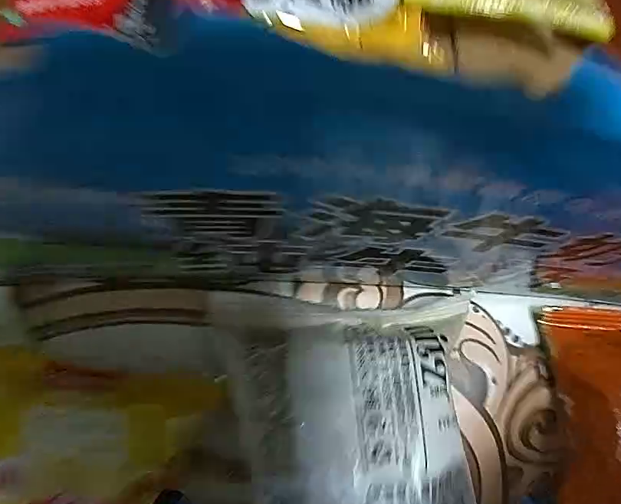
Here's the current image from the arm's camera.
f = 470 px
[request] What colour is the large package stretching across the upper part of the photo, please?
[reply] It is mostly blue.
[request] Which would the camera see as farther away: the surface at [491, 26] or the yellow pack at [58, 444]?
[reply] the surface at [491, 26]
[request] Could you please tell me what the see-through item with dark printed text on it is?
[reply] It is a clear plastic packet with printed text.
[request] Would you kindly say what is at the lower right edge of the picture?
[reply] An orange-red packet
